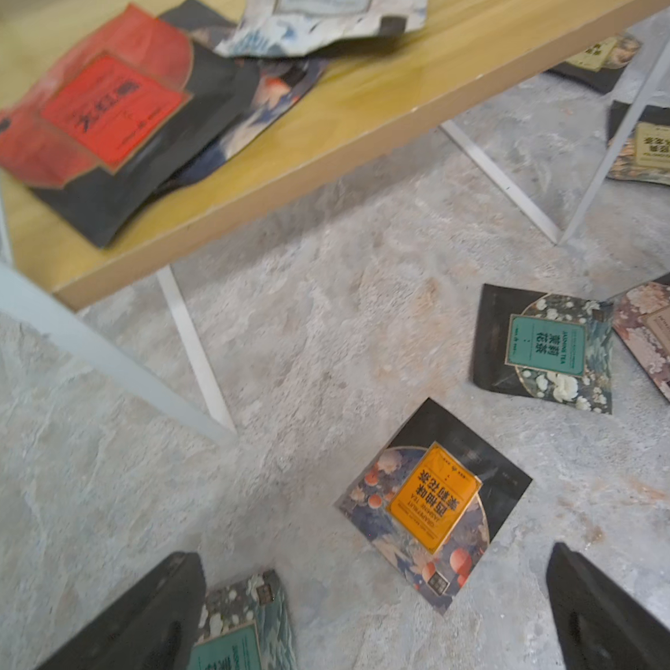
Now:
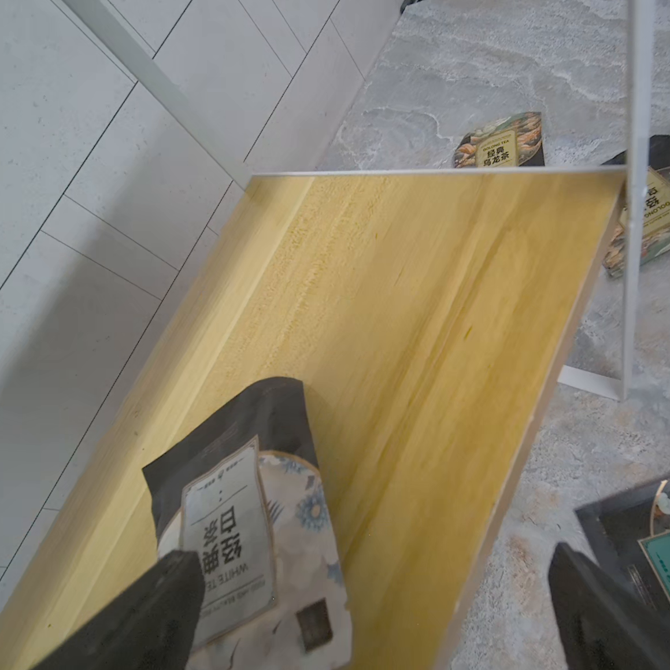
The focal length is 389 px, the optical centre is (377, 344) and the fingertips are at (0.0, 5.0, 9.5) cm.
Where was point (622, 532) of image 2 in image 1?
[505, 307]
